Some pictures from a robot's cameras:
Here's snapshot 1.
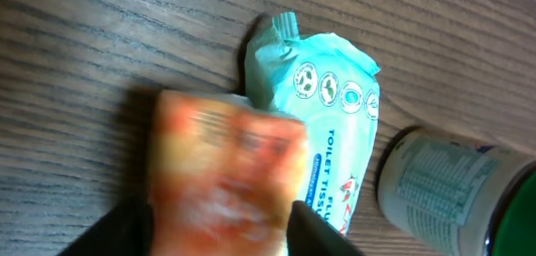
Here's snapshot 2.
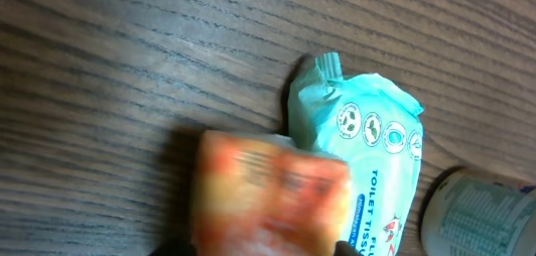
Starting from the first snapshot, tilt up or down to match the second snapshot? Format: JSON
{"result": "up"}
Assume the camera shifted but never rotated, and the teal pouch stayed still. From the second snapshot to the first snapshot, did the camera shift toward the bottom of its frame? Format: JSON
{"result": "yes"}
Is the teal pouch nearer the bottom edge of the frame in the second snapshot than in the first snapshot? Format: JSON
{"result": "yes"}
